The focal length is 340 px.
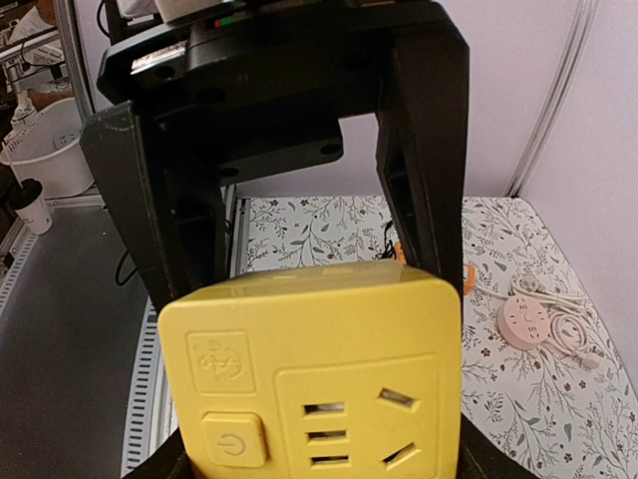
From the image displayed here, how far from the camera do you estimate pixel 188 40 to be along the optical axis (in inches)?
2.96

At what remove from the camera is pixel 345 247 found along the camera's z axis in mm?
631

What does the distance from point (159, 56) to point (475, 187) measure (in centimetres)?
87.8

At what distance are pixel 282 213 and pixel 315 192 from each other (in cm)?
13.1

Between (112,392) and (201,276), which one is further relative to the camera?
(112,392)

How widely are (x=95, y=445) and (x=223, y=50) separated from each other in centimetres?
51.5

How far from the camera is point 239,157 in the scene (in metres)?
0.116

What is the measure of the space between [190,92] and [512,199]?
890 mm

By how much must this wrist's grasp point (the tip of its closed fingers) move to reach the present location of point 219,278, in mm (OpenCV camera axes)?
(-34, -39, 16)

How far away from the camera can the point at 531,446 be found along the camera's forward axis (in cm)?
37.3

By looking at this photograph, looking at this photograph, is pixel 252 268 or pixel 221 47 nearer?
pixel 221 47

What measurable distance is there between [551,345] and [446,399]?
0.611 m

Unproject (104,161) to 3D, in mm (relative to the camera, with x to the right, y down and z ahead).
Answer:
(-54, -19, 72)

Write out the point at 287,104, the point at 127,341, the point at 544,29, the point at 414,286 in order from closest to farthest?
the point at 414,286 < the point at 287,104 < the point at 127,341 < the point at 544,29

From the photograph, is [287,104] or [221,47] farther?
[287,104]

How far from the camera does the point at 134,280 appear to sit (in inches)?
21.18

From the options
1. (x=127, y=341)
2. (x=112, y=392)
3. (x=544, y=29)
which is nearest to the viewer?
(x=112, y=392)

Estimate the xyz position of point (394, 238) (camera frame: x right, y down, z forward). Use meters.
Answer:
(0.145, 0.001, 0.658)

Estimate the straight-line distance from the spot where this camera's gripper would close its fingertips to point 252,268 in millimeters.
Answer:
504

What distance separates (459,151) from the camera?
7.1 centimetres

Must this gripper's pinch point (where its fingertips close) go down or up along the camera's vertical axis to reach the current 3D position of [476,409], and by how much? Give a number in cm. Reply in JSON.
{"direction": "down", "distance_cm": 20.1}

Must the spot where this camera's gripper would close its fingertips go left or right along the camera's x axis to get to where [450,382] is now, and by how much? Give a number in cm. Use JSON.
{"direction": "right", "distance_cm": 2.3}

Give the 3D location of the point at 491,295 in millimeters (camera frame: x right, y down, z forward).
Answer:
(318, 108, 571)

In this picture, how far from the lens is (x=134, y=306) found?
0.503m

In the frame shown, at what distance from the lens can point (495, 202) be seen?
77.4 centimetres

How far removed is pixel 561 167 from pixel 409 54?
0.807 m

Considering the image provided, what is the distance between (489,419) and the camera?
0.410 m
